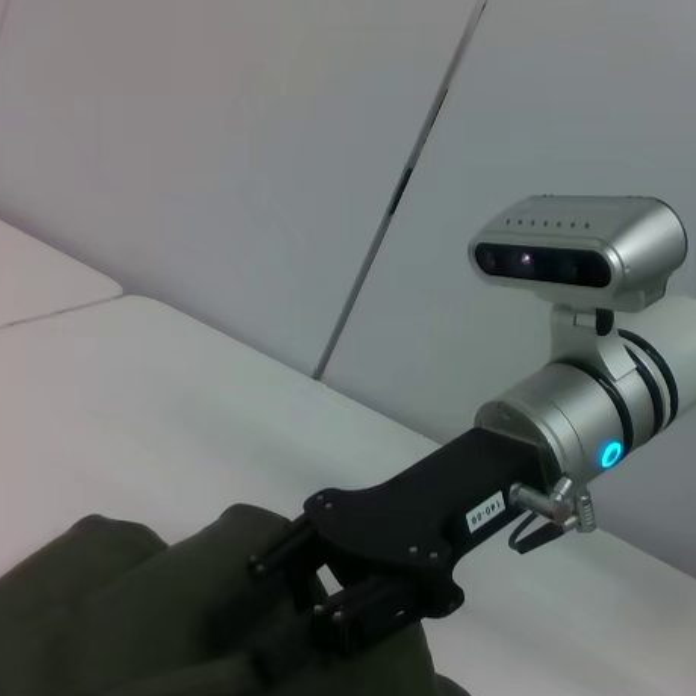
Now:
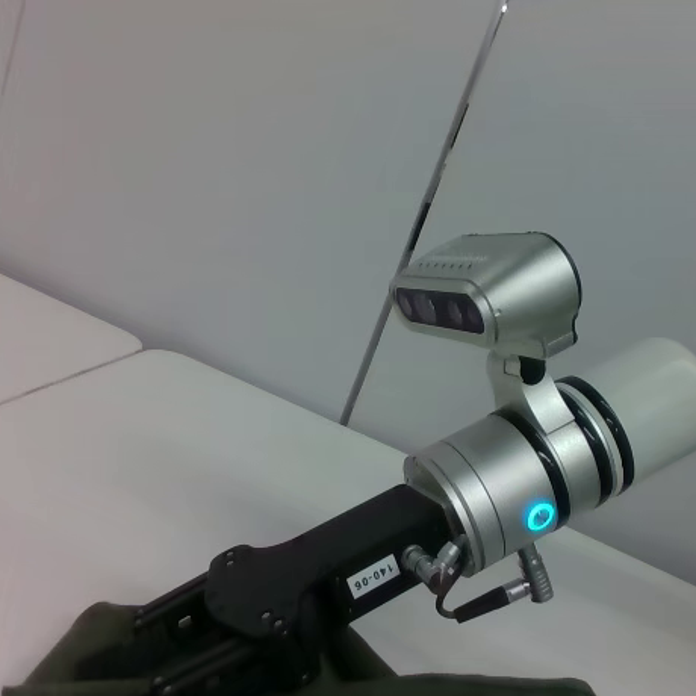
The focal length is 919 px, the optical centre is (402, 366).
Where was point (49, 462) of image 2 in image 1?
[31, 390]
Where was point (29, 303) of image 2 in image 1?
[14, 243]
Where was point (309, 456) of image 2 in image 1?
[281, 406]
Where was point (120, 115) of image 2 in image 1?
[114, 64]
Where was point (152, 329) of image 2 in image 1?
[129, 274]
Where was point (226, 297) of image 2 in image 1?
[208, 249]
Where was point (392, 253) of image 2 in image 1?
[373, 216]
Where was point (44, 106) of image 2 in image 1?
[40, 51]
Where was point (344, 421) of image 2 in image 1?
[317, 377]
